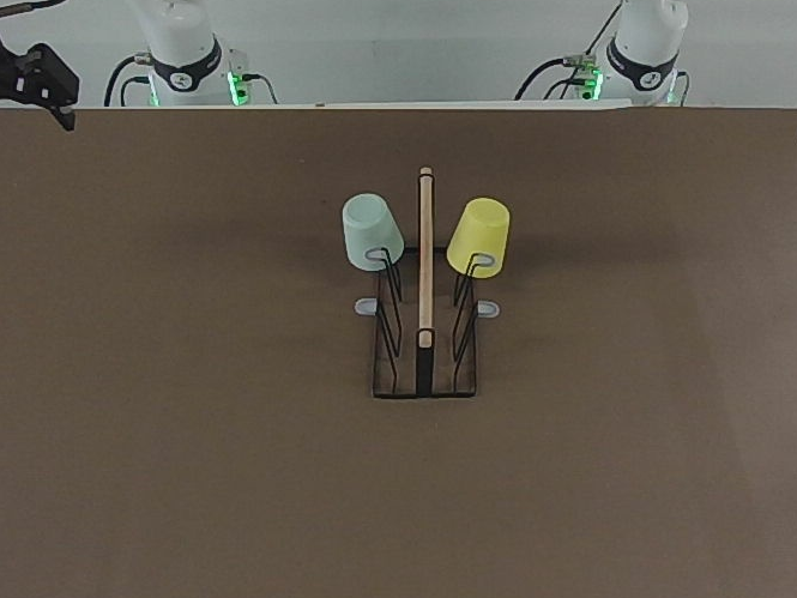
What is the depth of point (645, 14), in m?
1.20
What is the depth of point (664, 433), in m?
0.92
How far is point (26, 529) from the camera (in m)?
0.84
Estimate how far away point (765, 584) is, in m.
0.82
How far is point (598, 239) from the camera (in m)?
1.10
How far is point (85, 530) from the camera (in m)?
0.84
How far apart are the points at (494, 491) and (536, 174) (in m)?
0.51
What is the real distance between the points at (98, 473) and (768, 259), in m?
0.95
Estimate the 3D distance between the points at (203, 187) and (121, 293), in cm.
21.0
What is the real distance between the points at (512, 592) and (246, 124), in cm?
81.4
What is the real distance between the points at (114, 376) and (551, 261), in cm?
61.8
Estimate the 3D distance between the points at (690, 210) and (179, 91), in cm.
88.7
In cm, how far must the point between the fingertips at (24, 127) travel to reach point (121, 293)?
33.7
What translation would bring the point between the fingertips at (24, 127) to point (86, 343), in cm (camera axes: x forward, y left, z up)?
23.6, 4.4, -24.8
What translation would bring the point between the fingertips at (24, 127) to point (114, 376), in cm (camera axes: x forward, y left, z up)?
20.8, -0.4, -28.8
